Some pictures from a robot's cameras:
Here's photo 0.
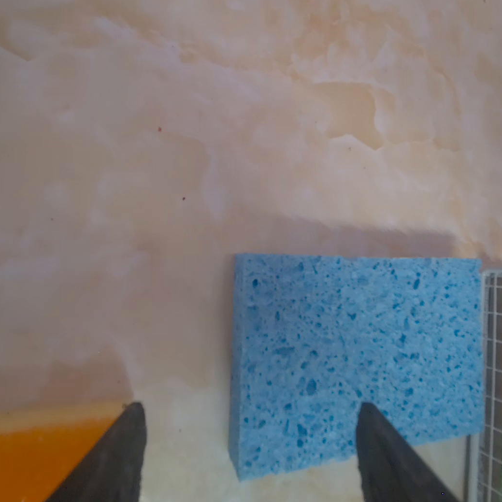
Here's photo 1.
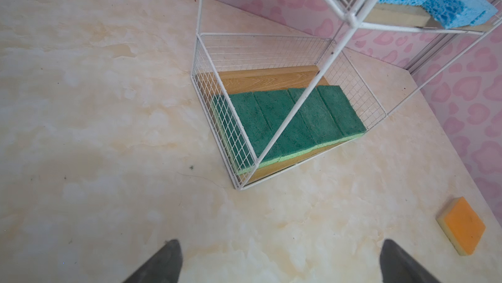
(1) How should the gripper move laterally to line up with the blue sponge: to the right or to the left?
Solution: right
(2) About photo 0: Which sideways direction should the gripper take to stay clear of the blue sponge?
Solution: left
